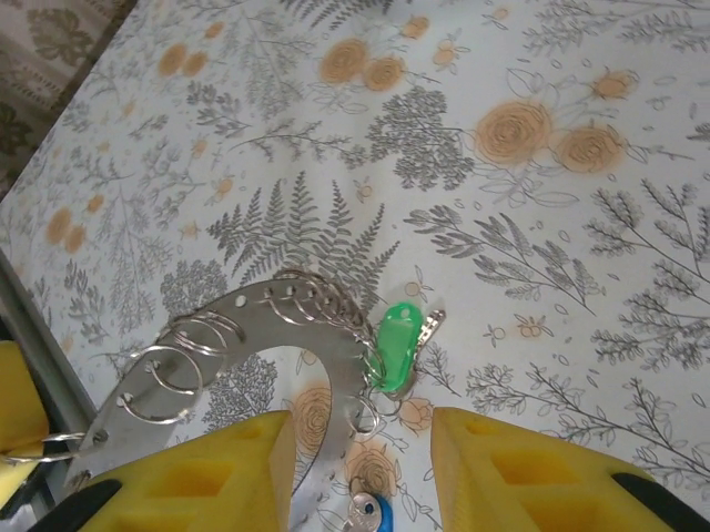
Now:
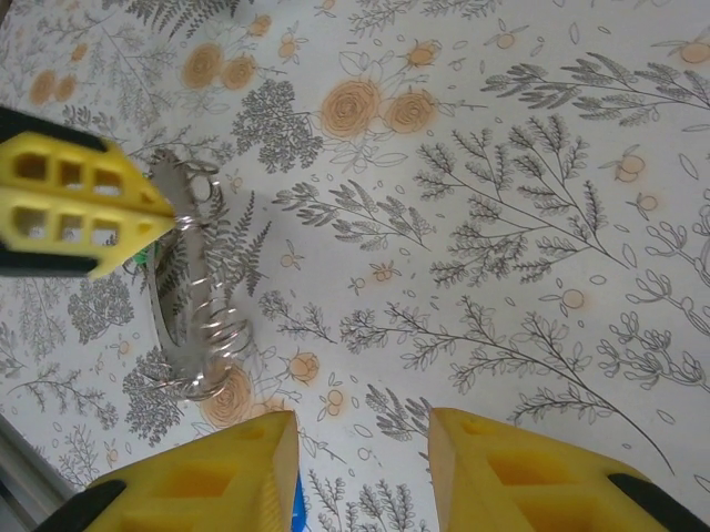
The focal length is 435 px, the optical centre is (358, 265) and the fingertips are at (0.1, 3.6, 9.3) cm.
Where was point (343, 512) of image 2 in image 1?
out of view
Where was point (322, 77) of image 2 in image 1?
[482, 92]
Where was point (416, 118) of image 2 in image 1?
[596, 157]
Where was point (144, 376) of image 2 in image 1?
[230, 378]
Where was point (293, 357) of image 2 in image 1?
[405, 399]
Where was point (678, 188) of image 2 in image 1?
out of view
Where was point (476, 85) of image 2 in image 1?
[681, 131]
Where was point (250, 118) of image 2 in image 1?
[390, 124]
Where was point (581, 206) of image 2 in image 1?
out of view
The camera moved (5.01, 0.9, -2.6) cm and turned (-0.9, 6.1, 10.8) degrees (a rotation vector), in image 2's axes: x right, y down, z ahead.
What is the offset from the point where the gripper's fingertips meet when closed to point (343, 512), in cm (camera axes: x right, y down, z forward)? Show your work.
In image 1: out of view, so can't triangulate
Depth by eye ≈ 22.0 cm
Right of the camera = (x − centre x) × depth ÷ focal length = (343 − 358) × 22.0 ÷ 435 = -0.8 cm
Down from the camera = (y − centre y) × depth ÷ focal length = (512 − 265) × 22.0 ÷ 435 = 12.5 cm
Offset = (right, down, depth) − fingertips = (-0.8, 12.5, 22.0) − (0.1, 3.6, 9.3) = (-0.9, 8.9, 12.7) cm
Between the fingers? no
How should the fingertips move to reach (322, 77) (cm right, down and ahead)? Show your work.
In image 1: (482, 92)
Lens distortion: small
Corrected for the turn = (482, 92) rotated by (0.9, -6.1, -10.8) degrees = (400, 72)
Shift in x = 400 − 322 = 78 px
Pixels from centre = 400 − 358 = 42 px
Depth = (focal length × move right − pixels from centre × move ahead) ÷ shift = (435 × 5.01 − 42 × (-2.6)) ÷ 78 = (2179.35 − (-109.2)) ÷ 78 = 2288.55 ÷ 78 = 29.3 cm
Right of the camera ≈ -2.5 cm
Down from the camera ≈ -12.9 cm
Offset = (right, down, depth) − fingertips = (-2.5, -12.9, 29.3) − (0.1, 3.6, 9.3) = (-2.6, -16.5, 20.0) cm
Between the fingers? no
